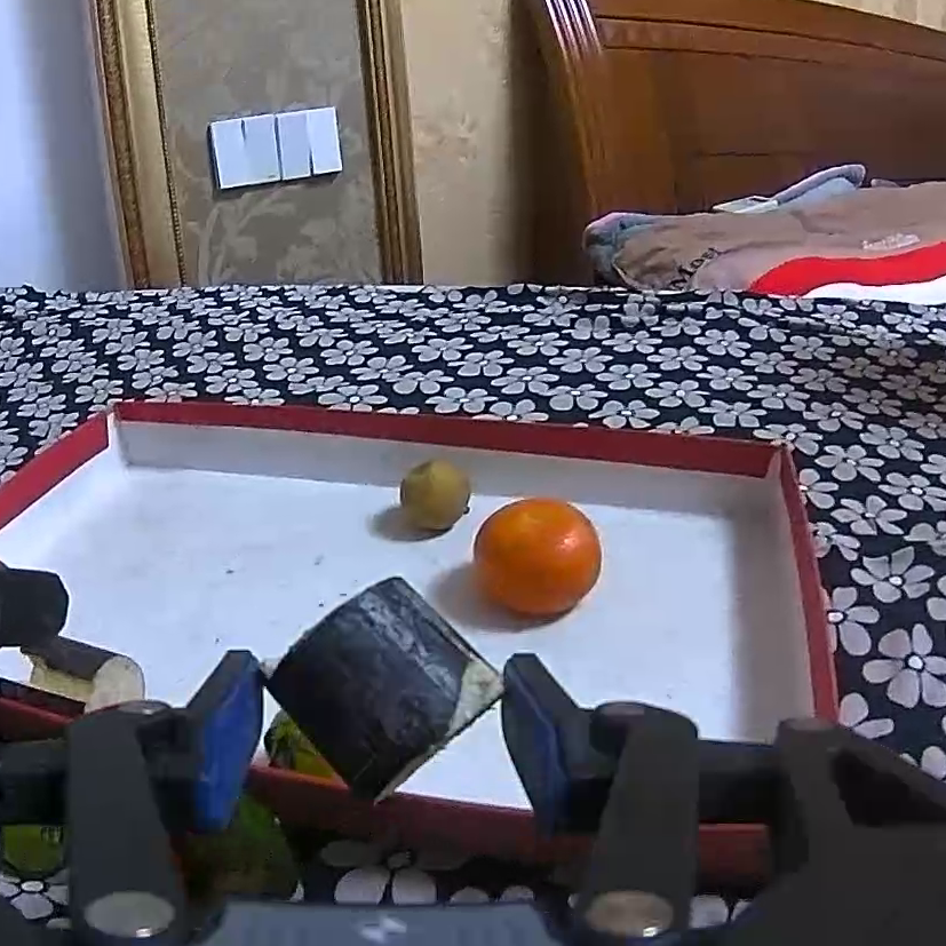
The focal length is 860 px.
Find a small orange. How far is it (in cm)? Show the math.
Location: (535, 550)
Endpoints: (473, 557), (601, 557)
Size in the image = 601 - 473 = 128 px
True size: about 4.5 cm
Distance = focal length * true size / size in the image = 860 * 4.5 / 128 = 30.2 cm
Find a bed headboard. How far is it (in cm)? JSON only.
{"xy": [664, 96], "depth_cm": 124.4}
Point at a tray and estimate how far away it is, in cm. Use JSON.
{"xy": [199, 530], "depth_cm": 36.9}
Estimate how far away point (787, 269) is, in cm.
99.3
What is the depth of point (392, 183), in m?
1.160
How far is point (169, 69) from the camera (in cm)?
97.7
